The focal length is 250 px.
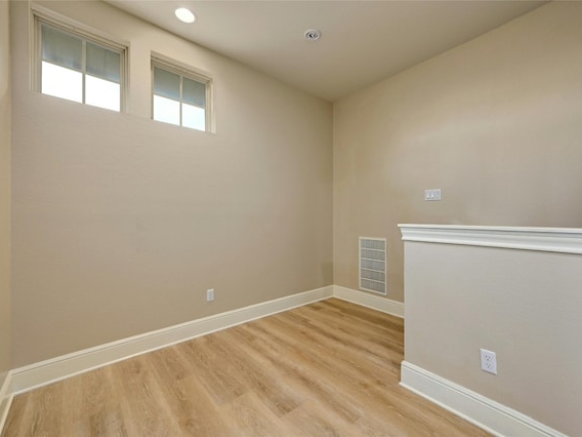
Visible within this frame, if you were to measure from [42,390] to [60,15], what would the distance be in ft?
8.67

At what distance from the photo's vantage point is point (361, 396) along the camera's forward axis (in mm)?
1602

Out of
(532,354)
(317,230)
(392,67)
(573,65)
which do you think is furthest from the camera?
(317,230)

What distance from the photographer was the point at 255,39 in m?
2.44

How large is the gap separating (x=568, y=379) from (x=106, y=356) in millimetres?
2890

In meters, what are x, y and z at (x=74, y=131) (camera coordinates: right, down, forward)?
(-1.62, -0.65, 1.93)

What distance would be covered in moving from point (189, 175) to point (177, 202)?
28 cm

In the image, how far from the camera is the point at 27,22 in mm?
1754

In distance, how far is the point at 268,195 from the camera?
307 cm

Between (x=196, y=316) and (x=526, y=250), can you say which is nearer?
(x=526, y=250)

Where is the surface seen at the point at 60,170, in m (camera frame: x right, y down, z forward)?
(-1.67, -0.35, 1.88)

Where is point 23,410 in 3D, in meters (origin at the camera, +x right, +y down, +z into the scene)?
(-1.61, 1.16, 1.57)

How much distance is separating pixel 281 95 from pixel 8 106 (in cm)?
243

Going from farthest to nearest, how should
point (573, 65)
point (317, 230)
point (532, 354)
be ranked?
point (317, 230) > point (573, 65) > point (532, 354)

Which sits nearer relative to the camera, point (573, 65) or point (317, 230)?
point (573, 65)

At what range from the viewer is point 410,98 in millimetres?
2870

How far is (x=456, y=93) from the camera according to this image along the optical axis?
2.51m

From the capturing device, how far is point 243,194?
284cm

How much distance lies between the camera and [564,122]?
191 cm

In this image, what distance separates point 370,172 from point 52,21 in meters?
3.24

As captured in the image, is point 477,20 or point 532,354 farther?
point 477,20

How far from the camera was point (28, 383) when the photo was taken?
175 cm

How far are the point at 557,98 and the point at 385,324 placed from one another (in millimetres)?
2504
